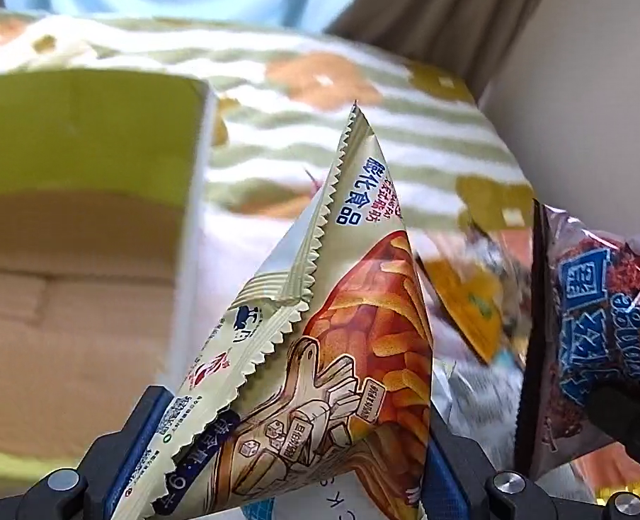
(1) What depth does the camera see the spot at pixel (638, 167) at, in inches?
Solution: 30.9 in
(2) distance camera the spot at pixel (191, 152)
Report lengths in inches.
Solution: 13.9 in
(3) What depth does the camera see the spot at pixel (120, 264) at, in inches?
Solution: 13.0 in
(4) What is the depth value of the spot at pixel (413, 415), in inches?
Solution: 3.2 in
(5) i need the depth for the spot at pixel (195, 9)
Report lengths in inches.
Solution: 49.8 in
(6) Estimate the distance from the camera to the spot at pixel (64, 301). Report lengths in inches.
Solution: 11.6 in
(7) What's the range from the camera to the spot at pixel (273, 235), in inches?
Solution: 16.1 in
